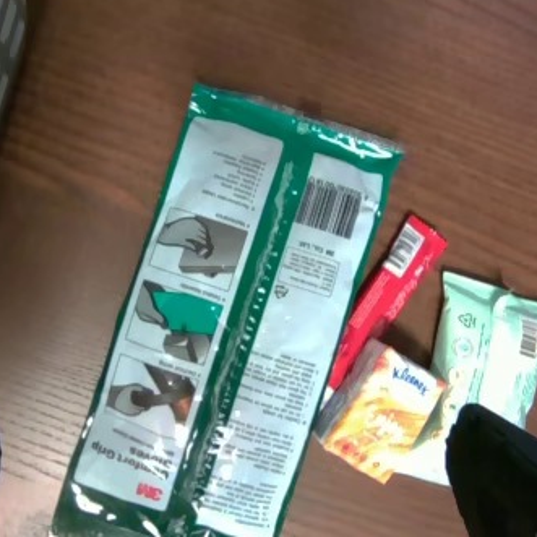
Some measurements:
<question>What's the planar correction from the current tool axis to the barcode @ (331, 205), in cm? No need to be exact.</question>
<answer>right 7, down 5</answer>
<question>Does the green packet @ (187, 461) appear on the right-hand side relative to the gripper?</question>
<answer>nope</answer>
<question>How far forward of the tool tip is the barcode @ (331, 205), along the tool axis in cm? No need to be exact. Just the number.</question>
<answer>24</answer>
